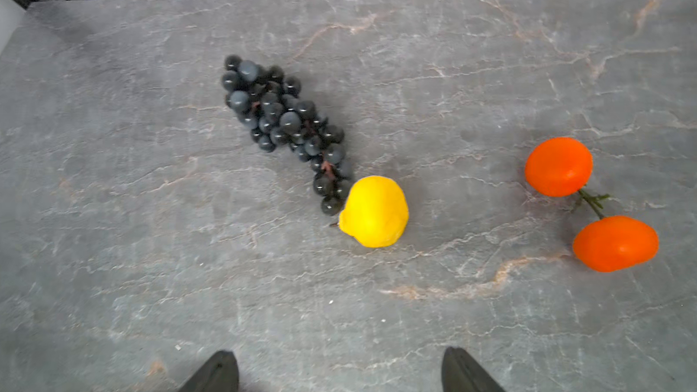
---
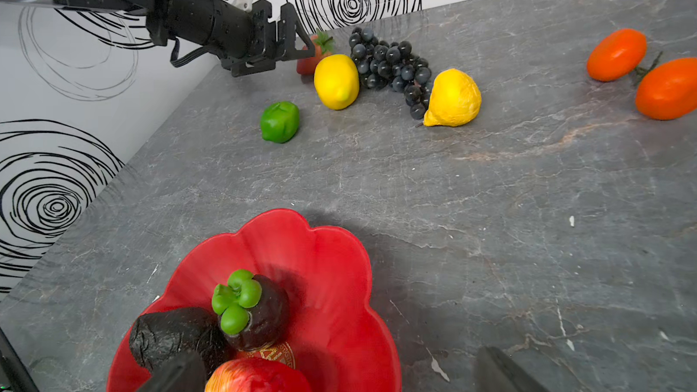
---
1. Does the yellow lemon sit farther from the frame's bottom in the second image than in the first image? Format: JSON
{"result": "yes"}
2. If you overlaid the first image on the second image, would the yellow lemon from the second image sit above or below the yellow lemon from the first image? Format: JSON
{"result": "above"}
